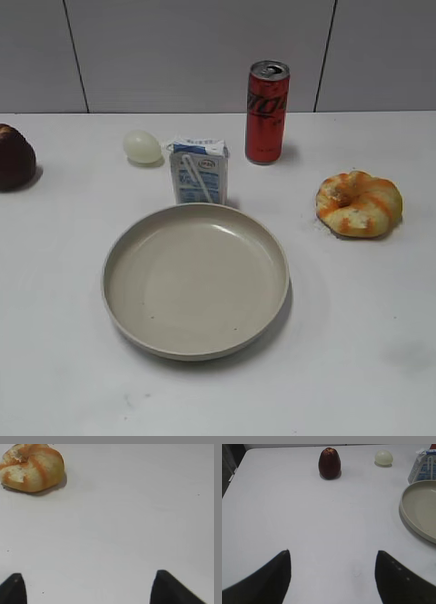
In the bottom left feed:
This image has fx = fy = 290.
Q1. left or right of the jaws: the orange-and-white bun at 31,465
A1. left

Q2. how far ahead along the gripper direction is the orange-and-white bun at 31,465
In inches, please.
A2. 13.5 in

